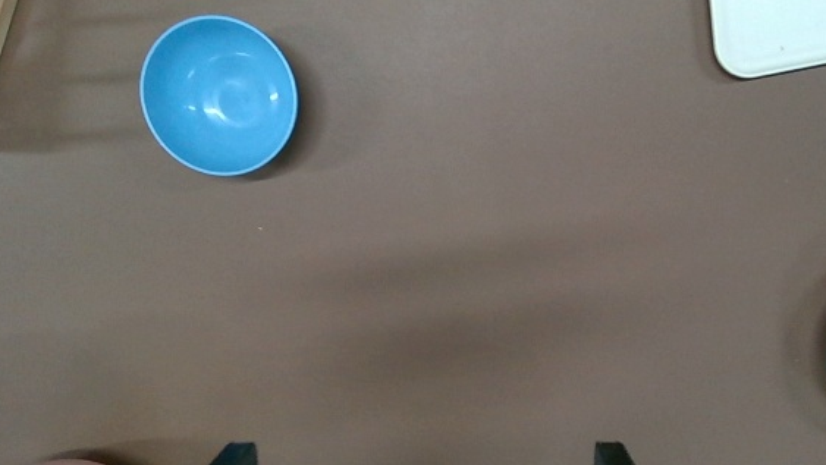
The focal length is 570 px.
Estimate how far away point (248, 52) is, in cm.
51.4
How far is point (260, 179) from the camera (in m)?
0.555
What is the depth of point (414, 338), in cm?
58.8
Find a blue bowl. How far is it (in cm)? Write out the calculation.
Location: (219, 100)
Opposite edges: (218, 16), (218, 175)
Apparent size = 175 - 16 = 159 px
Real size ≈ 13.7 cm
Distance from the camera = focal length * real size / apparent size = 570 * 13.7 / 159 = 49.1 cm
